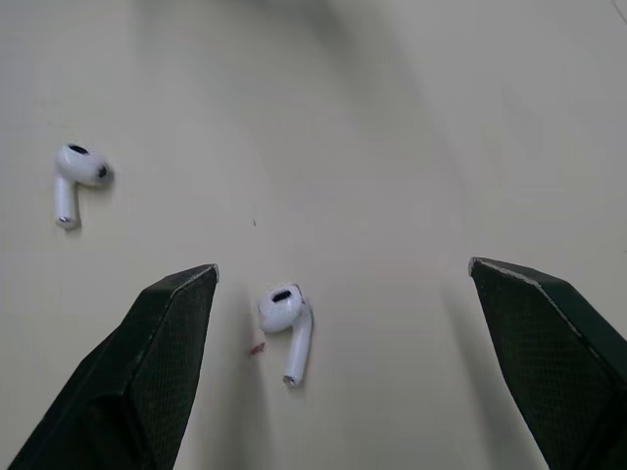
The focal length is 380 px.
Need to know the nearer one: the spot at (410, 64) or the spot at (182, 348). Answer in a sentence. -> In the comparison between the spot at (410, 64) and the spot at (182, 348), the closer to the camera is the spot at (182, 348).
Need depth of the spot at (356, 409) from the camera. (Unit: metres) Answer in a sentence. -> The range from the camera to the spot at (356, 409) is 0.118 meters.
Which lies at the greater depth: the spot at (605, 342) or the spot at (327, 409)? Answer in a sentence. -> Comparing the spot at (327, 409) and the spot at (605, 342), the more distant object is the spot at (327, 409).
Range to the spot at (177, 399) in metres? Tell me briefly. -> The spot at (177, 399) sits 0.073 meters from the camera.
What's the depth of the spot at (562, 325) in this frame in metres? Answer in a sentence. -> Looking through the camera, the spot at (562, 325) is about 0.066 meters away.
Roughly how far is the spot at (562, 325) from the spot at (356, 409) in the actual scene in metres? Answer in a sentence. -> As the crow flies, the spot at (562, 325) to the spot at (356, 409) is 0.072 meters.
